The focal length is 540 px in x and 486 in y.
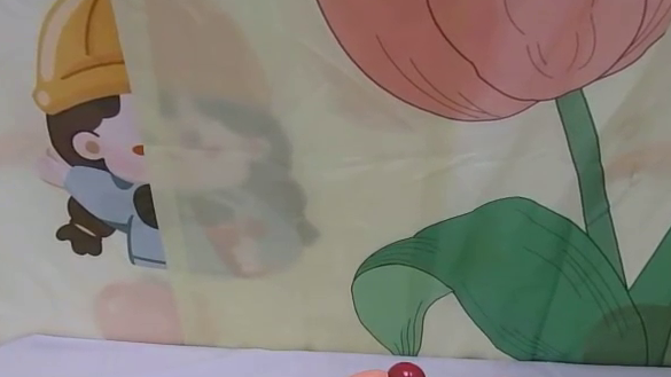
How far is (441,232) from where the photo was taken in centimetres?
56.1

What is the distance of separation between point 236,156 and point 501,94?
246 millimetres

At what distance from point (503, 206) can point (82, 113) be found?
1.370ft

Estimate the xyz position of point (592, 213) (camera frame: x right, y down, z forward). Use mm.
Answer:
(262, 29, 553)

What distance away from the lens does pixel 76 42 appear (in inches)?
19.03

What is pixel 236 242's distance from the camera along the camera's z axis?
1.887 feet

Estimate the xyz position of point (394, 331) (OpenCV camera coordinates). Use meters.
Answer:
(0.073, 0.194, 0.641)

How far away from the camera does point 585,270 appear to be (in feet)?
1.954

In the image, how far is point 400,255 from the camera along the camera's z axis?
57.4cm

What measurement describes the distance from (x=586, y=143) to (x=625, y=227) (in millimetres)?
134

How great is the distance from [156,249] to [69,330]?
21.2cm

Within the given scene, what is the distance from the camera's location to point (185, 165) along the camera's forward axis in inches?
20.74

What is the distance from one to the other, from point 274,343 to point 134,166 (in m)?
0.302

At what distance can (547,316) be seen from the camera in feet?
2.064

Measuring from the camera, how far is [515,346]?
0.651m

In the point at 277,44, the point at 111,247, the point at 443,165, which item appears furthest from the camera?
the point at 111,247

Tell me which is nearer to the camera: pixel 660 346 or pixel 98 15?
pixel 98 15

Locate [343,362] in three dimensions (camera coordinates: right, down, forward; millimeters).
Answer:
(10, 248, 669)

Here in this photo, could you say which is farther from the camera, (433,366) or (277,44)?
(433,366)

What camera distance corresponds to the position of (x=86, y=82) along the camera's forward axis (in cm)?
50.1

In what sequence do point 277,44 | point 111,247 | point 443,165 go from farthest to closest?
point 111,247, point 443,165, point 277,44

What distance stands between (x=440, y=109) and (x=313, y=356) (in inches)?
15.15

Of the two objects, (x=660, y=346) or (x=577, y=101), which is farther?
(x=660, y=346)
